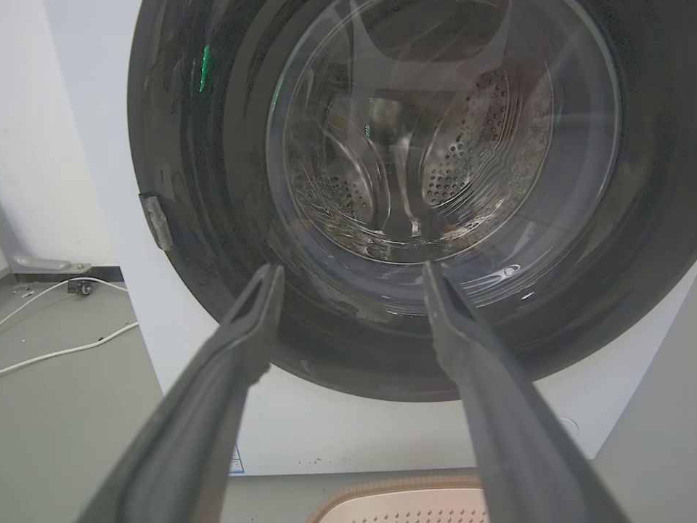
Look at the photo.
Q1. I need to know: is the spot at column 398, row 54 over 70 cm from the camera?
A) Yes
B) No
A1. B

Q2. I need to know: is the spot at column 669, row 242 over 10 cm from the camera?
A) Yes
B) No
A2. A

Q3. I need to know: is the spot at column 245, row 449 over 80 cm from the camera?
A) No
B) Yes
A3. A

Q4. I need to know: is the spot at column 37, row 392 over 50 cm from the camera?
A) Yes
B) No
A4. A

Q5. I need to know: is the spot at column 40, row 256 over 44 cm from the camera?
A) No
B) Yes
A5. B

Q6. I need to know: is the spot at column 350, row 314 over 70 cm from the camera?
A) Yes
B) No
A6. B

